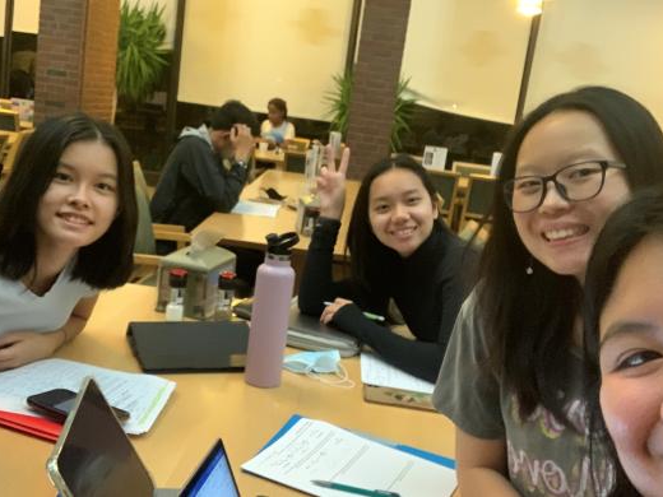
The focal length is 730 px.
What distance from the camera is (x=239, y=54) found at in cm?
840

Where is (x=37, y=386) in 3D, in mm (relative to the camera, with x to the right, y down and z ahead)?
(-607, 286, 1500)

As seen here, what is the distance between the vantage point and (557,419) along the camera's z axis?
1.24m

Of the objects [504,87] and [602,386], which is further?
[504,87]

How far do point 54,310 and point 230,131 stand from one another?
98.0 inches

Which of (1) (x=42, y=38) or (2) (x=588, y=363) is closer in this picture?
(2) (x=588, y=363)

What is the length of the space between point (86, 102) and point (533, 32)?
4765 millimetres

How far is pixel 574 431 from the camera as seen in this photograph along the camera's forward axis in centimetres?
122

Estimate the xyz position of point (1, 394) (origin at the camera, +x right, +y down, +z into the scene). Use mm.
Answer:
(-659, 292, 1451)

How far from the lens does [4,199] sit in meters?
1.67

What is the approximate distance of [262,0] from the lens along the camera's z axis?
27.3 feet

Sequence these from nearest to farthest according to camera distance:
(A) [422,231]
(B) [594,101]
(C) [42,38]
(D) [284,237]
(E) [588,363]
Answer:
(E) [588,363] → (B) [594,101] → (D) [284,237] → (A) [422,231] → (C) [42,38]

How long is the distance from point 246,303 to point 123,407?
84 cm

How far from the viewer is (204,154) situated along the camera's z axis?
3.78 metres

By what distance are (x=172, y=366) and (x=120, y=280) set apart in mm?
307

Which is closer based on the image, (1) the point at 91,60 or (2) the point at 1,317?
(2) the point at 1,317

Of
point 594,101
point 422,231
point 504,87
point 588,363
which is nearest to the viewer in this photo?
point 588,363

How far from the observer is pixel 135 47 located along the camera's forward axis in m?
8.02

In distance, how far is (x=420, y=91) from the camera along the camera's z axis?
824 cm

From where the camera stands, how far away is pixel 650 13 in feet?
25.3

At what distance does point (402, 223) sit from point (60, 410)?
120cm

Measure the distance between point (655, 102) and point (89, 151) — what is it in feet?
24.5

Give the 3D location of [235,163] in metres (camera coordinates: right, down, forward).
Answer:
(-0.53, -0.47, 4.02)
